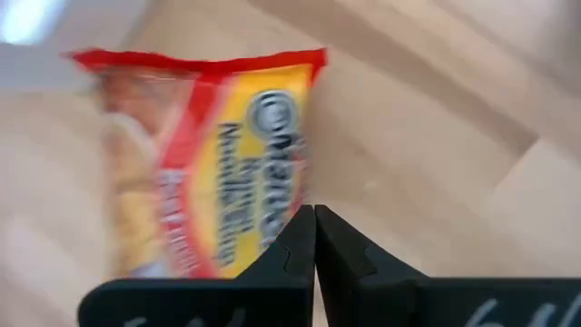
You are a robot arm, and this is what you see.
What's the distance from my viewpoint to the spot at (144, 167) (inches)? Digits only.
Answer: 6.8
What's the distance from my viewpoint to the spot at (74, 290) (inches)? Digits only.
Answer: 8.0
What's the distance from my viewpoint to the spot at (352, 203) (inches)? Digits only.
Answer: 6.5
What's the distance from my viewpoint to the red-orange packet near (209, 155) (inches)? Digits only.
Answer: 6.3
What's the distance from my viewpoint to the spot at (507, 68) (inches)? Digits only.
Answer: 5.8
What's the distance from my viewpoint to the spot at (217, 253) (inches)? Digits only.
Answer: 6.4
